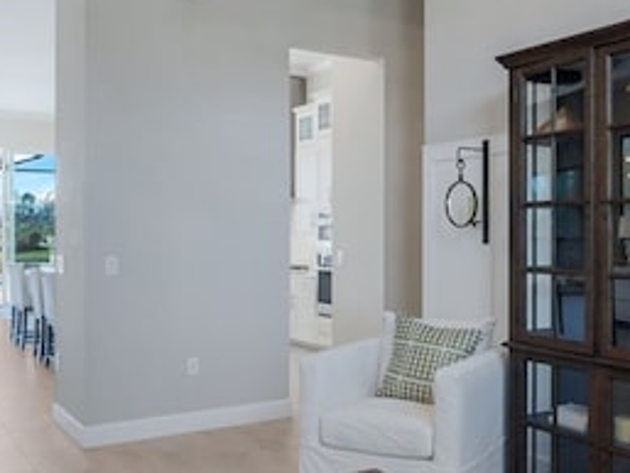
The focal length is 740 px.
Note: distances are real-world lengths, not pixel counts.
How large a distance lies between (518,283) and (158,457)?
229 cm

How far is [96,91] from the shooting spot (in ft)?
14.9

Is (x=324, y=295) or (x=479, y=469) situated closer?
(x=479, y=469)

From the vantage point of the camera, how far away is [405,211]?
588 cm

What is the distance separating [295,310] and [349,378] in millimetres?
4941

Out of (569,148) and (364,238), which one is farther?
(364,238)

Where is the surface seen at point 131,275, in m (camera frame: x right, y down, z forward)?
(-1.14, 0.25, 4.66)

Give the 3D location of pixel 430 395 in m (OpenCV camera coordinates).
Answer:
(0.56, 0.77, 3.53)

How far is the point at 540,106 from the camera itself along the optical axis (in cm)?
345

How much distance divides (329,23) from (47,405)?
138 inches

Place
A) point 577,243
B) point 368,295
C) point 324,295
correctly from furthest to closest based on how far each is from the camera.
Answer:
point 324,295 > point 368,295 > point 577,243

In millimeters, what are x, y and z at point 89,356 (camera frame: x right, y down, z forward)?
(-1353, 727, 4519)

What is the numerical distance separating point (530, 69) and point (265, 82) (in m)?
2.22

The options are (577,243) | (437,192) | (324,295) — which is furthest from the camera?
(324,295)

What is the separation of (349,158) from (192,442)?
2992 mm

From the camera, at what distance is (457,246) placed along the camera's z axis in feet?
14.3

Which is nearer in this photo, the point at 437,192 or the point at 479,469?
the point at 479,469

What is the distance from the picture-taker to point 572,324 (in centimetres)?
324

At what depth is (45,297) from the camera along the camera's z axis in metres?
7.36

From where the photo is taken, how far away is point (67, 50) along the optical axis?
4861 millimetres

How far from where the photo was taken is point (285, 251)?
5203 millimetres

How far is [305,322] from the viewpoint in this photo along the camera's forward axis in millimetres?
8346

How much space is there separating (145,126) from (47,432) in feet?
6.77
